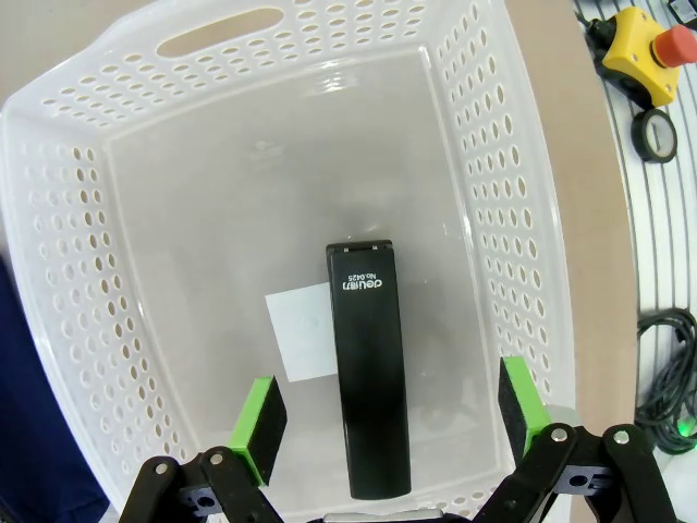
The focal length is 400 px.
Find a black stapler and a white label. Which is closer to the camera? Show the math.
Black stapler: pixel (369, 372), depth ≈ 16.1 cm
White label: pixel (296, 332), depth ≈ 20.5 cm
Depths: 16.1 < 20.5
Answer: black stapler
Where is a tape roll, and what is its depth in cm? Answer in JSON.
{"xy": [656, 133], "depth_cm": 29.9}
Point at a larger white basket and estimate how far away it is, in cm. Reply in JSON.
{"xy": [65, 274], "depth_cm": 15.1}
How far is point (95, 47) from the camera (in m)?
0.113
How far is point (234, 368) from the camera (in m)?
0.209
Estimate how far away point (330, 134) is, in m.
0.190
